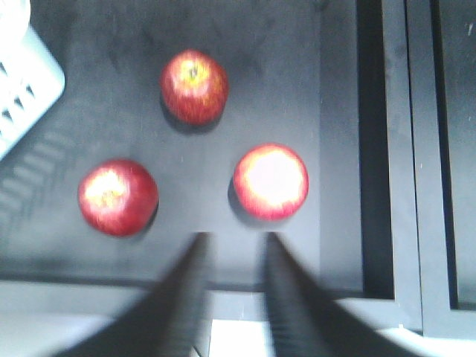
Measured against the claw, the apple near (117, 193) lies left.
